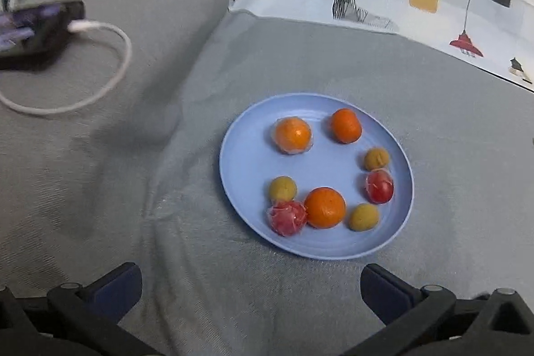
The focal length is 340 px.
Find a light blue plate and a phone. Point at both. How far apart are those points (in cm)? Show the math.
Light blue plate: pixel (250, 172), depth ~ 33.0 cm
Phone: pixel (13, 29), depth ~ 18.7 cm
Difference in the image plane ~ 20.9 cm
Depth difference = 33.0 - 18.7 = 14.3 cm
Distance = sqrt(difference in the image plane**2 + depth difference**2) = sqrt(20.9**2 + 14.3**2) = 25.3 cm
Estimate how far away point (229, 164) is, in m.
0.325
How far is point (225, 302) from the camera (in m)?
0.269
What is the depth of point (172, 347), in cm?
22.1
